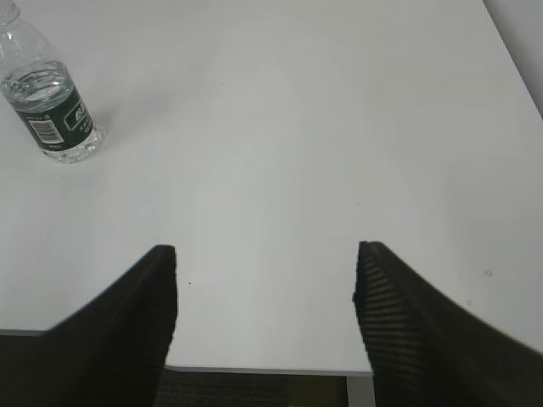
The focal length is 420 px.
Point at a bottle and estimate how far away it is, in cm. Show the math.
Pixel: (36, 85)
Endpoints: (8, 102), (64, 65)
Apparent size = √((64 − 8)² + (102 − 65)²) = 67 px
Actual size ≈ 5.9 cm
Depth = focal length × actual size / apparent size = 420 × 5.9 / 67 = 37.0 cm
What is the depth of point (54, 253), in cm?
38.1
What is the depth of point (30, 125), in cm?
39.8
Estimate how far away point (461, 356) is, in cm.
6.7
